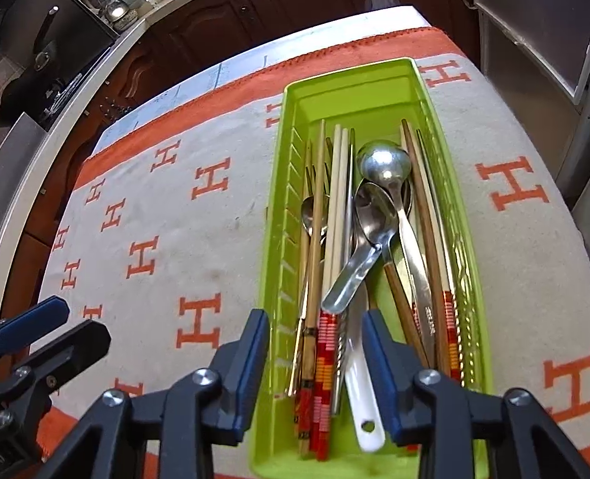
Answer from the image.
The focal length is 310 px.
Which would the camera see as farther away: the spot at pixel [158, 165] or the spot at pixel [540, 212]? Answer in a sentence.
The spot at pixel [158, 165] lies farther out.
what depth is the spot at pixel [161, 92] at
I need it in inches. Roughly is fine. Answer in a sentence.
The camera is 35 in from the spot at pixel [161, 92].
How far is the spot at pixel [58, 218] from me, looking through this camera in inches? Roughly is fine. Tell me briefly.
20 in or so.
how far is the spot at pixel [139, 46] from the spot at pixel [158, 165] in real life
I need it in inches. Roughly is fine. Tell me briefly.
About 29 in, straight-line.
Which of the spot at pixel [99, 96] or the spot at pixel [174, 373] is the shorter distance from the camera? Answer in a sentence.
The closer one is the spot at pixel [174, 373].
